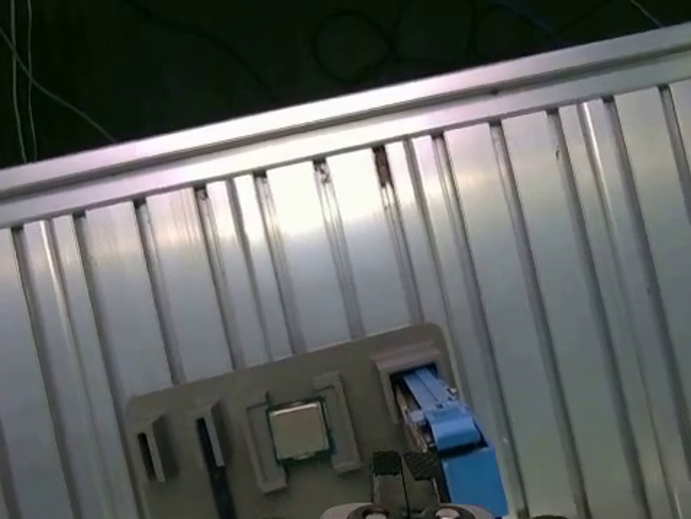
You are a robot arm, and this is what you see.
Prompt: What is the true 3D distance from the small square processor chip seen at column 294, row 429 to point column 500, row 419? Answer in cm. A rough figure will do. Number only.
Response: 14

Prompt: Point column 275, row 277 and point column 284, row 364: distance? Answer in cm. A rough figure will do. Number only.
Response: 6

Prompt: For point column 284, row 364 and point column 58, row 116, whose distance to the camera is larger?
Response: point column 58, row 116

